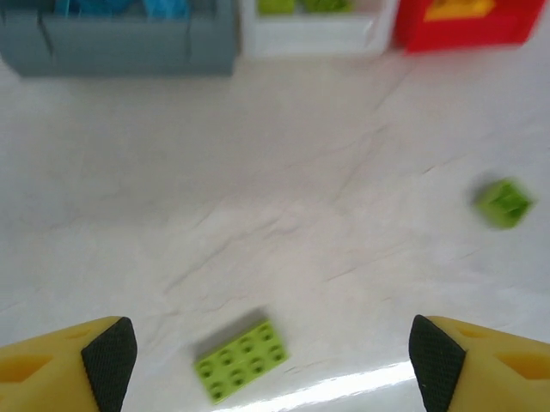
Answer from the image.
Query: Which side edge of the image is the red container at (509, 25) close to, left or right?
Result: Right
Query: If only the left half of the picture were blacked out, would the red container at (509, 25) be mostly blacked out too?
Result: No
